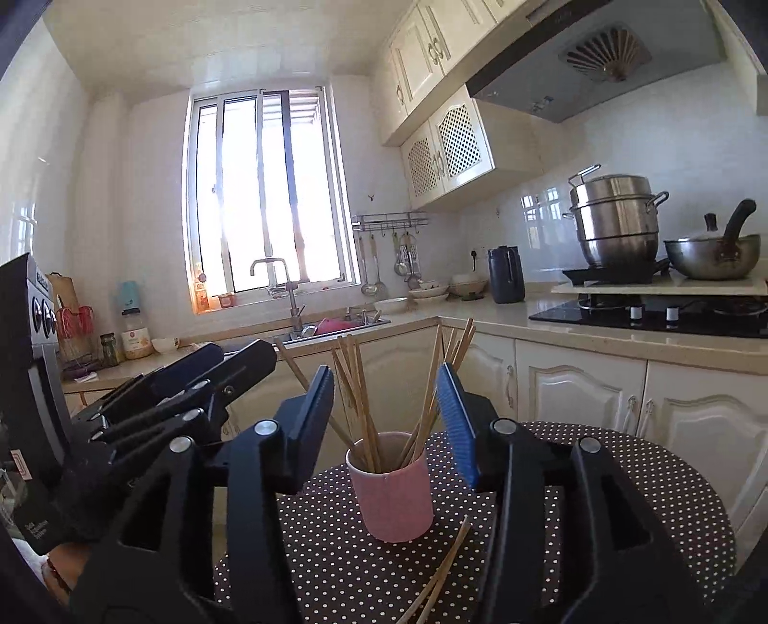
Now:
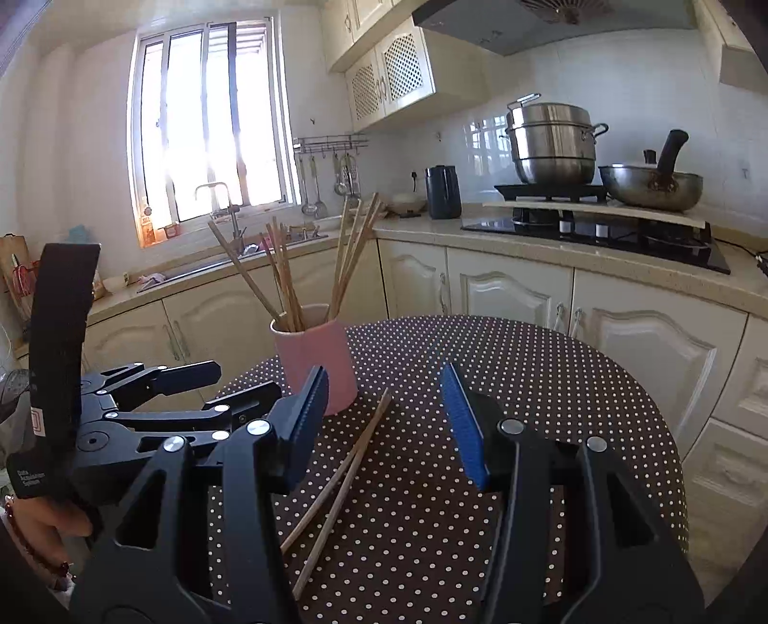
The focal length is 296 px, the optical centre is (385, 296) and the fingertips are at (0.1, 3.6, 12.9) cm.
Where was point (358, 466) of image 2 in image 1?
[435, 599]
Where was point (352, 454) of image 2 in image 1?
[429, 587]
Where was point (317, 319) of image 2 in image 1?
[395, 450]
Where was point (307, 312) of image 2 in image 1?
[384, 439]
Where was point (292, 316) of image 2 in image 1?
[369, 446]
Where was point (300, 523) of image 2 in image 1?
out of view
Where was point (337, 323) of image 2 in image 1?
[421, 462]
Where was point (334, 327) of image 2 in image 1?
[418, 467]
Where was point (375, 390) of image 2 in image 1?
[452, 516]
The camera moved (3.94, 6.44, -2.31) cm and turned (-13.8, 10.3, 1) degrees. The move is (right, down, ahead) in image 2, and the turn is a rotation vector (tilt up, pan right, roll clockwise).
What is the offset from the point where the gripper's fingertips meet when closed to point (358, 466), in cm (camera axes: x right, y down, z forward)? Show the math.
Same point in image 1: (435, 599)
Lens distortion: too large to triangulate
Depth by eye ≈ 23.2 cm
Right of the camera ≈ -2.4 cm
Down from the camera ≈ 15.2 cm
From the fingertips = (right, down, depth) − fingertips = (-2.4, 15.2, 23.2) − (0.1, 3.6, 12.9) = (-2.5, 11.6, 10.3) cm
Would the fingertips close on that exact spot? no
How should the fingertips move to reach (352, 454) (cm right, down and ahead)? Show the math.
Same point in image 1: (429, 587)
Lens distortion: too large to triangulate
Depth by eye ≈ 24.5 cm
Right of the camera ≈ -3.1 cm
Down from the camera ≈ 14.7 cm
From the fingertips = (right, down, depth) − fingertips = (-3.1, 14.7, 24.5) − (0.1, 3.6, 12.9) = (-3.2, 11.1, 11.6) cm
Would the fingertips close on that exact spot? no
